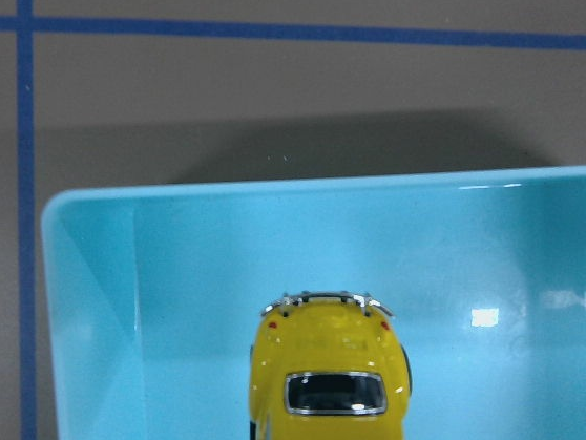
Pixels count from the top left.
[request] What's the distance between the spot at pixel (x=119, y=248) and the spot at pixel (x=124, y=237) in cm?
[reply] 0.7 cm.
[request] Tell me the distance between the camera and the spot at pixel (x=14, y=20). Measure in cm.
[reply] 29.0 cm.
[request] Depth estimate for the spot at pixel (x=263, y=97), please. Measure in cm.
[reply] 29.9 cm.
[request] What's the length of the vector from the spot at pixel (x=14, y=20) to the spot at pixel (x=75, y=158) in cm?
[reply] 9.1 cm.
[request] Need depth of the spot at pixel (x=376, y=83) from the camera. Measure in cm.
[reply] 30.2 cm.
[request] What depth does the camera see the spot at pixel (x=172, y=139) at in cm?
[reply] 30.0 cm.
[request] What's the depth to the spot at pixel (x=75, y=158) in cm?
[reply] 29.9 cm.
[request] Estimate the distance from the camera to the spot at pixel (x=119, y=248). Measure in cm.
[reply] 29.0 cm.
